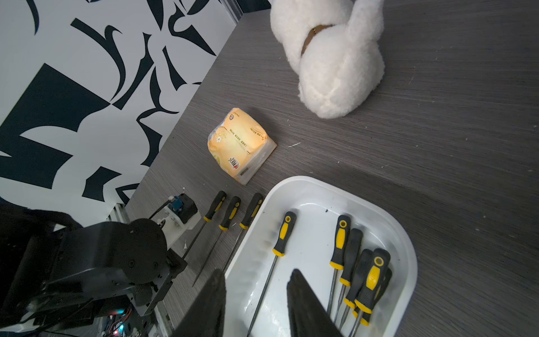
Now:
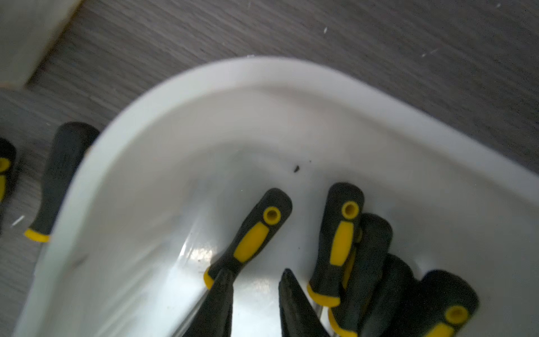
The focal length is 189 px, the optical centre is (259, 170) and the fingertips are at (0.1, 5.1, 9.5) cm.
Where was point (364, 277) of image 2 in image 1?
[350, 253]
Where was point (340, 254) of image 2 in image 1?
[340, 243]
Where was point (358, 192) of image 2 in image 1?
[347, 217]
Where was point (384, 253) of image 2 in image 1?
[358, 243]
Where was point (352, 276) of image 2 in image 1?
[346, 253]
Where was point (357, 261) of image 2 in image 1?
[347, 246]
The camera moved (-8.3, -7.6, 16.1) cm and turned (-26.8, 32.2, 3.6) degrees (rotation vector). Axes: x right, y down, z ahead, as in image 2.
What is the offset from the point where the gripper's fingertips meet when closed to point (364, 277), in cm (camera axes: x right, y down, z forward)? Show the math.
Match in image 1: (350, 253)
Lens distortion: small
With the camera's turn undone = (350, 253) rotated by (26.8, -32.2, -3.6) degrees = (235, 153)
Shift in x = 235 - 364 = -129 px
Pixels from centre = 235 - 259 = -24 px
Depth = (focal length * move right - pixels from centre * move ahead) / shift = (189 * (-8.3) - (-24) * 16.1) / (-129) = (-1568.7 - (-386.4)) / (-129) = -1182.3 / (-129) = 9.2 cm
Right of the camera ~ 5.1 cm
Down from the camera ~ 4.9 cm
Offset = (right, down, depth) - fingertips = (5.1, 4.9, 9.2) - (0.1, 5.1, 9.5) = (5.0, -0.2, -0.3) cm
Would the fingertips close on that exact spot? no
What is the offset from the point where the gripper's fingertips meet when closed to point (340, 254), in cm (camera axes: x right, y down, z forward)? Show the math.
Match in image 1: (340, 243)
Lens distortion: small
With the camera's turn undone = (340, 243) rotated by (26.8, -32.2, -3.6) degrees = (227, 146)
Shift in x = 227 - 340 = -113 px
Pixels from centre = 227 - 259 = -32 px
Depth = (focal length * move right - pixels from centre * move ahead) / shift = (189 * (-8.3) - (-32) * 16.1) / (-113) = (-1568.7 - (-515.2)) / (-113) = -1053.5 / (-113) = 9.3 cm
Right of the camera ~ 4.0 cm
Down from the camera ~ 3.9 cm
Offset = (right, down, depth) - fingertips = (4.0, 3.9, 9.3) - (0.1, 5.1, 9.5) = (3.9, -1.2, -0.2) cm
Would the fingertips close on that exact spot? maybe
